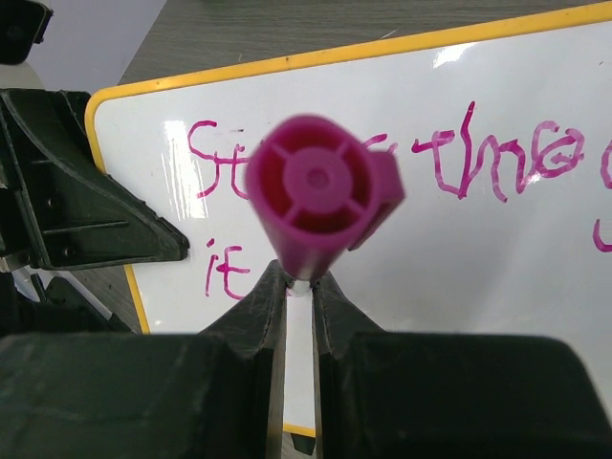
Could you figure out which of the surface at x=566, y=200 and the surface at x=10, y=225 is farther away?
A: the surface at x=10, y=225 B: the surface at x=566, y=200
A
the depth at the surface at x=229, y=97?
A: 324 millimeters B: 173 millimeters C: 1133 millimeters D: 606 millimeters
B
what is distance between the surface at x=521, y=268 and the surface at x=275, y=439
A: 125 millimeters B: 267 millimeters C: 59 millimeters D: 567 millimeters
A
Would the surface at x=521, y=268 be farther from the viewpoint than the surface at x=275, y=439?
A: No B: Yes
B
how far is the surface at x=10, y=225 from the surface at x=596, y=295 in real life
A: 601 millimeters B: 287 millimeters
B
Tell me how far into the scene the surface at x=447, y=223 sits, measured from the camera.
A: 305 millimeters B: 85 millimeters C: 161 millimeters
C
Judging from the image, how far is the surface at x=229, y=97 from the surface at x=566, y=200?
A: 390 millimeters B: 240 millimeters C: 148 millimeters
C
